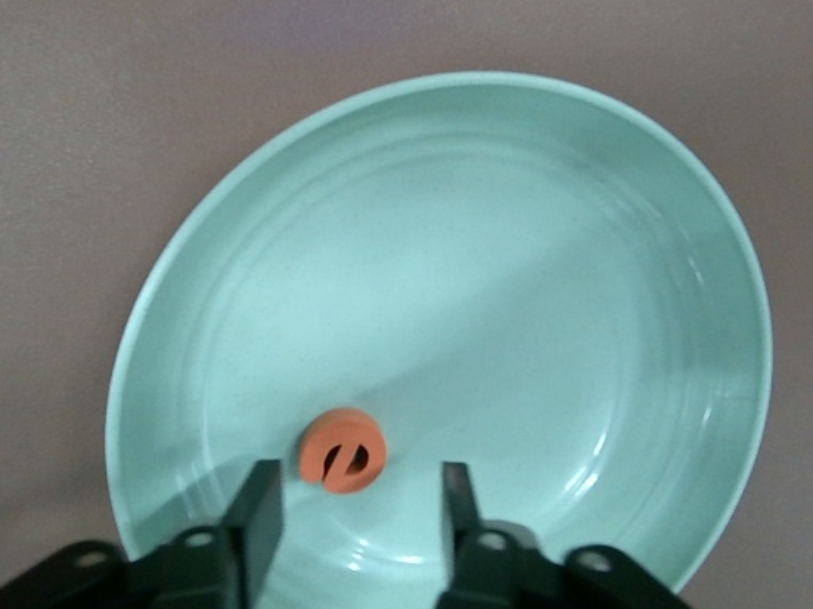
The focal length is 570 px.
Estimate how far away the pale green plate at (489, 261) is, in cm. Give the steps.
Actual size ≈ 18.8 cm
Edges: (109, 408), (765, 295)
Size in pixels = √((765 - 109)² + (408 - 295)²) = 666 px
Depth = focal length · actual size / size in pixels = 570 · 18.8 / 666 = 16.1 cm
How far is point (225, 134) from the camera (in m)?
0.156
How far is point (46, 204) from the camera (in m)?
0.150
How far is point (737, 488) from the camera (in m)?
0.189
